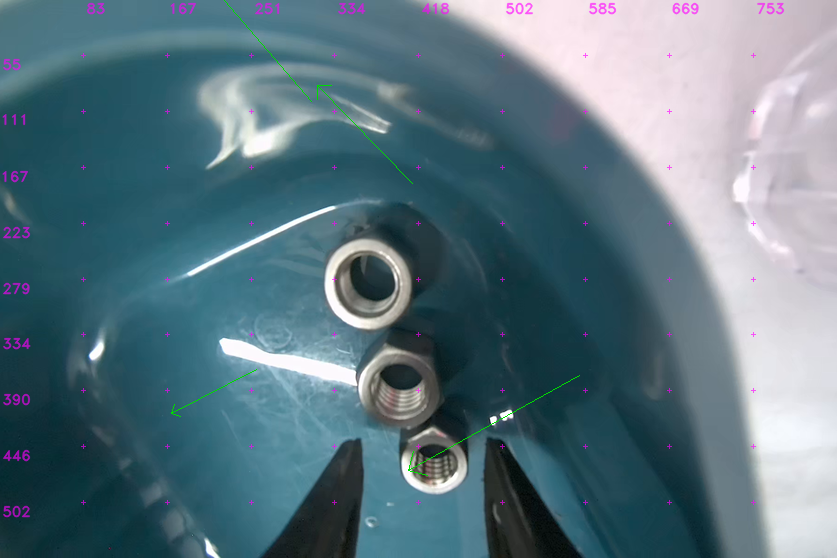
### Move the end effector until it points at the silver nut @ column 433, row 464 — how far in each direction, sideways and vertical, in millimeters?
right: 1 millimeter, down: 4 millimeters

